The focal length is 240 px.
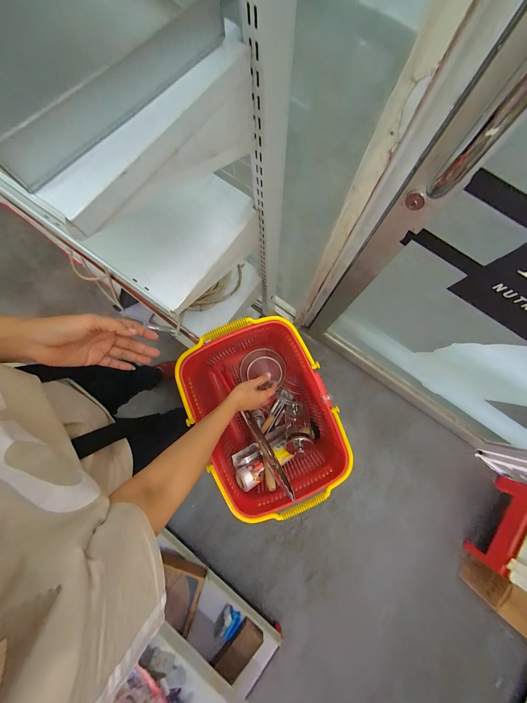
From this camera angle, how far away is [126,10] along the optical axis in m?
0.30

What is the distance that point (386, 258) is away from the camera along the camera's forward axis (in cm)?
55.8

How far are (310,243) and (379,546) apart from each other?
1.39 metres

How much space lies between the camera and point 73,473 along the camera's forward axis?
26.9 cm

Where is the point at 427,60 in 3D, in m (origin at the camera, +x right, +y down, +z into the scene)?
(0.180, -0.319, 0.267)

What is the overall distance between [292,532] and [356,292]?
3.609 ft

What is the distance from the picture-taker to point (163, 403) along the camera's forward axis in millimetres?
1238

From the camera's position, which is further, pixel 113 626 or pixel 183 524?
pixel 183 524

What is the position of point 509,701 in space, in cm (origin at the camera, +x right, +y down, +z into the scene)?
(108.9, 154.8, 107.9)

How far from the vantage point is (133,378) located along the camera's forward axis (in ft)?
3.92

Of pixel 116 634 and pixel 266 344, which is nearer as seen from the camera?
pixel 116 634

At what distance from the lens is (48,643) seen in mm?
138

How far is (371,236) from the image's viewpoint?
0.54 metres

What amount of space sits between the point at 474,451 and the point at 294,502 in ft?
4.06

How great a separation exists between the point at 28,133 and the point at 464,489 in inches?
73.93

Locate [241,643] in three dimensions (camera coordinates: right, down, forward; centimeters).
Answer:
(-8.6, 113.2, 94.6)

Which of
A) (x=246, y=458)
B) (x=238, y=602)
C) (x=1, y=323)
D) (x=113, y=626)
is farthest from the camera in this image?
(x=238, y=602)

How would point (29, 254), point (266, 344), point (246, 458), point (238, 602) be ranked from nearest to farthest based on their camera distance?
point (246, 458) → point (266, 344) → point (238, 602) → point (29, 254)

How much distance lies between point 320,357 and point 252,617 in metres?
1.17

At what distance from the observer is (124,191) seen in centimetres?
24.8

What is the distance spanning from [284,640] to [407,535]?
2.486 ft

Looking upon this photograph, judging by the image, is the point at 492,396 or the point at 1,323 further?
the point at 492,396

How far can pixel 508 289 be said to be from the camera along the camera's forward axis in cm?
46.5
